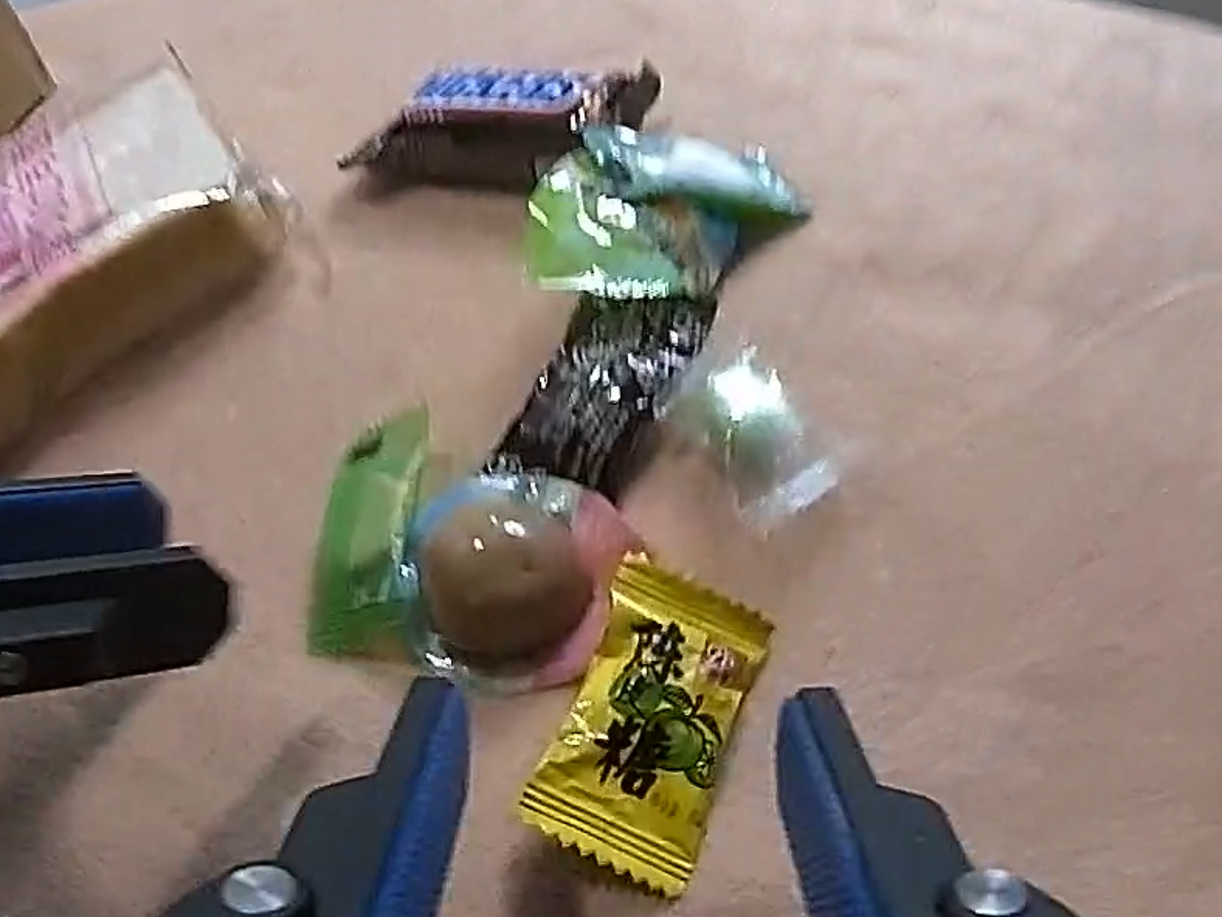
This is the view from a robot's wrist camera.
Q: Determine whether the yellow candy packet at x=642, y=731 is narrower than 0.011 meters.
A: No.
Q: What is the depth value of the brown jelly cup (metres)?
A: 0.16 meters.
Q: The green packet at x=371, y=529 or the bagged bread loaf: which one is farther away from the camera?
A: The bagged bread loaf.
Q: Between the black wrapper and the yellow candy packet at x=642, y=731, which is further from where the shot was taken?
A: The black wrapper.
